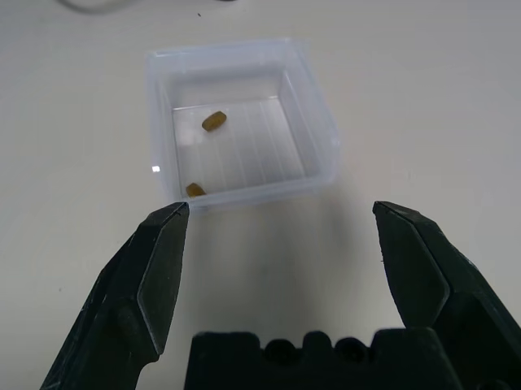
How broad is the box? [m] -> 0.117
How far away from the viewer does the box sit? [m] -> 0.214
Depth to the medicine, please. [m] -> 0.211
